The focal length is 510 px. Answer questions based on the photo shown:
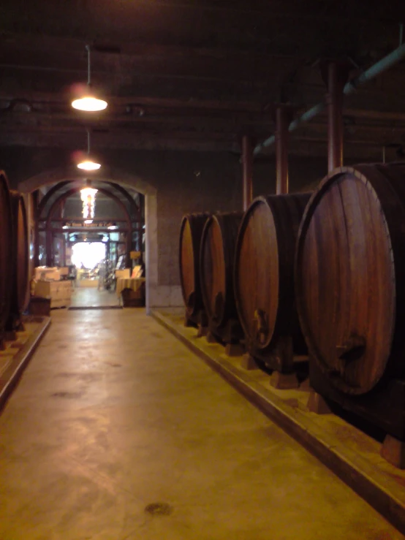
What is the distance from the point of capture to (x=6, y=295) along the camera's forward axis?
5.49 m

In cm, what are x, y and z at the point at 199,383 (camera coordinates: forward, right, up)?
(466, -3, -104)

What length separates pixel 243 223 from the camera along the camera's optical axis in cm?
449

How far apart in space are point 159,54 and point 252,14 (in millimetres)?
1337

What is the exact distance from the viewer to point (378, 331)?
2.51 metres

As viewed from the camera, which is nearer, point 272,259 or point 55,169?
point 272,259

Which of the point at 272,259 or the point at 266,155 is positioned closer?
the point at 272,259

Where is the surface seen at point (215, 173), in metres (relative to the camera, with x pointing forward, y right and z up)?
(10.77, 0.27, 2.04)

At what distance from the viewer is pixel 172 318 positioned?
8.76 m

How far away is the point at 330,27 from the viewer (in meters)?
5.98

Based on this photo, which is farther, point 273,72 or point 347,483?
point 273,72

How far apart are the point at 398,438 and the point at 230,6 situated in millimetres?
4755

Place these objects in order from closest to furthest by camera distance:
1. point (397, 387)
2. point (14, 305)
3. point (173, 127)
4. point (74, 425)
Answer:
point (397, 387), point (74, 425), point (14, 305), point (173, 127)

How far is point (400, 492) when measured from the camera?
7.34 ft

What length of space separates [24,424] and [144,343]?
11.0ft

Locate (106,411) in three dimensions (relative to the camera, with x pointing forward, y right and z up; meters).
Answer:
(3.81, -0.72, -1.06)

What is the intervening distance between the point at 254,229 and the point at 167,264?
633cm

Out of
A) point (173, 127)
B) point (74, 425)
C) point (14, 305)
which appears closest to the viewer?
point (74, 425)

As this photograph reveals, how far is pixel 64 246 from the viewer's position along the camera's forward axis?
31062 mm

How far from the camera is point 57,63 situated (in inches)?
271

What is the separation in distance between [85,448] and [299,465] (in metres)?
1.28

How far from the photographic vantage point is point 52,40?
5.91m

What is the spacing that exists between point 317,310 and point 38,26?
4.78 metres
